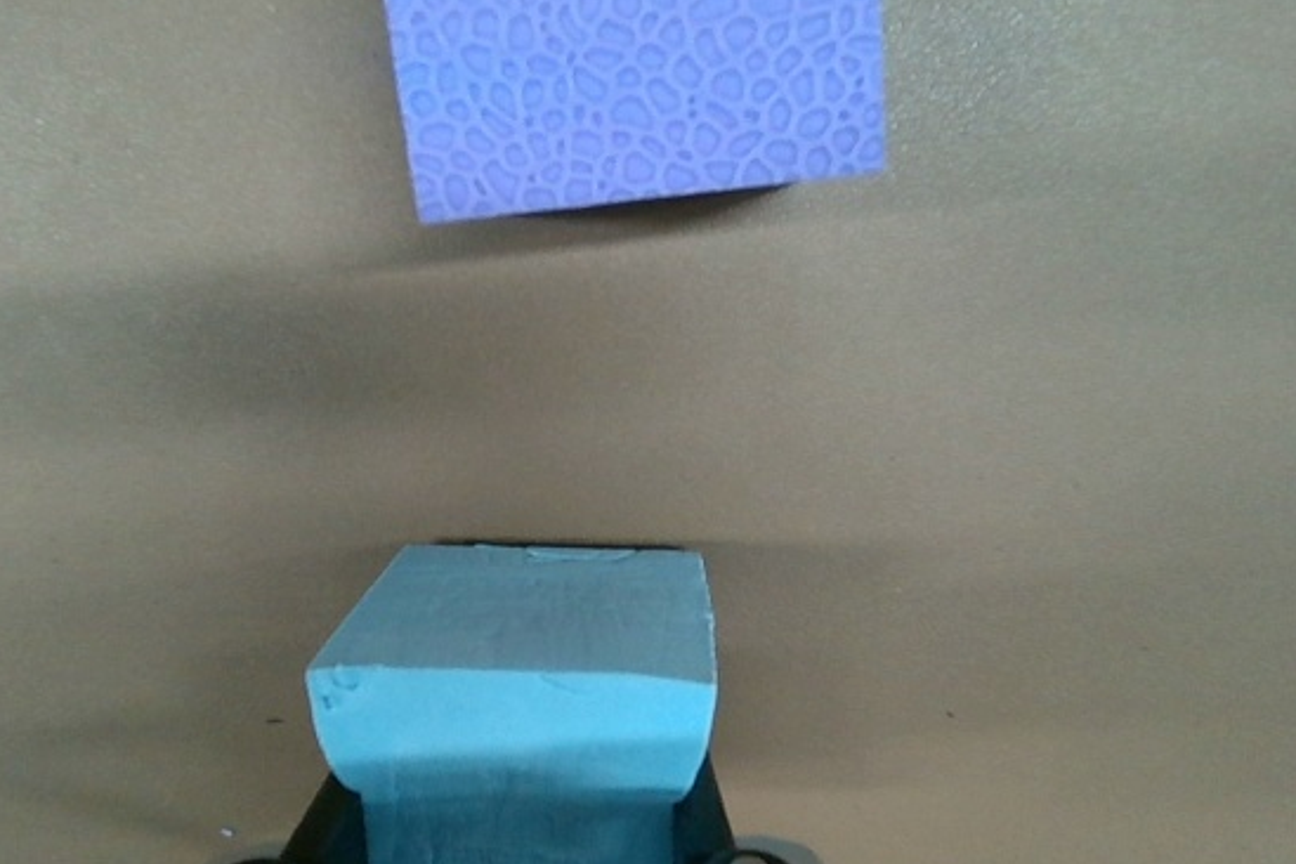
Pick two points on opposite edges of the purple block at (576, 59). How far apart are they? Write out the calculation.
True size: about 5.2 cm
Opposite edges: (392, 65), (881, 50)
Size in the image = sqrt((881 - 392)^2 + (65 - 50)^2) = 489 px
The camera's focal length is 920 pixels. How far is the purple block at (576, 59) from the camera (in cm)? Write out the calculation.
Depth = focal length * true size / size in the image = 920 * 5.2 / 489 = 9.8 cm
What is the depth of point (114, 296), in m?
0.171
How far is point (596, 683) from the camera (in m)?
0.134
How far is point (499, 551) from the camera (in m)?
0.178
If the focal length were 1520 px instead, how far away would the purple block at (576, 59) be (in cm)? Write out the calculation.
Depth = focal length * true size / size in the image = 1520 * 5.2 / 489 = 16.2 cm
